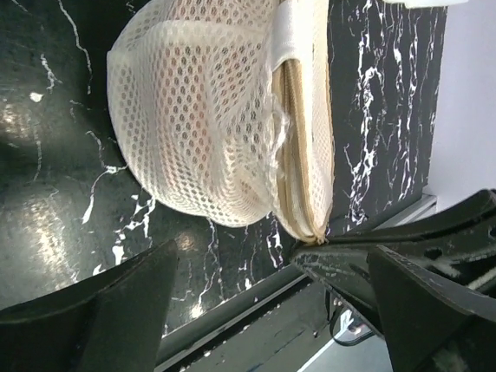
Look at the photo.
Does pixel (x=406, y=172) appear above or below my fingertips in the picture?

above

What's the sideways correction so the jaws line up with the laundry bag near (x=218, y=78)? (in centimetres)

left 2.7 centimetres

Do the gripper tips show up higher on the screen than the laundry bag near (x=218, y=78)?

no

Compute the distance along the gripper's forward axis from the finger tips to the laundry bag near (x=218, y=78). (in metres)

0.067 metres

